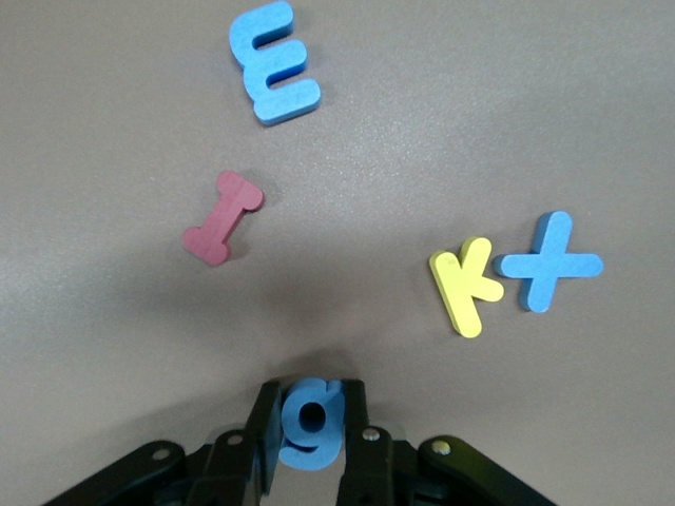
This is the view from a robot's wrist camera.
At what distance from the camera does the blue plus seen at (548, 276) appear?
That's 14.7 cm.

Depth reading at the point at (473, 81)?
14.8 cm, roughly.

The blue plus seen at (548, 276) to the point at (473, 81), how far?
approx 7.6 cm

Say the depth of the point at (364, 91).
That's 14.7 cm.

Would you say the point at (301, 136) sits under 7 cm away from the camera? (yes/no)
no

